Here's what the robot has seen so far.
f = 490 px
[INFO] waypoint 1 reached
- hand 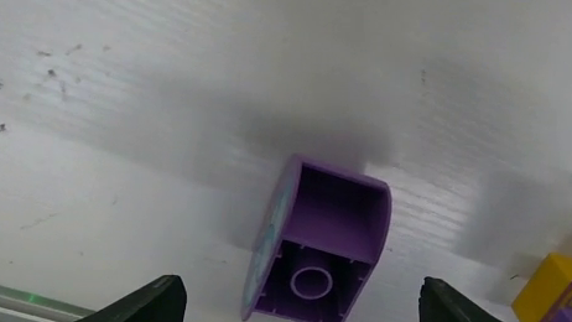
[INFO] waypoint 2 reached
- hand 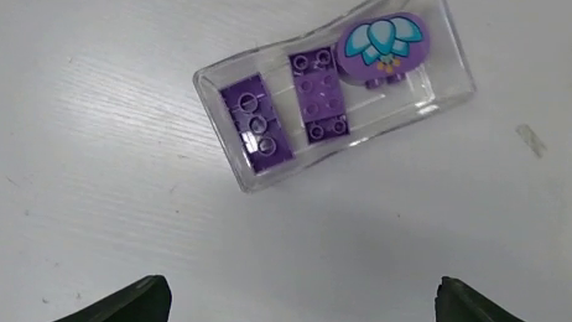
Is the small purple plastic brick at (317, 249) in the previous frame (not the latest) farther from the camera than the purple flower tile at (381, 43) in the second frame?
No.
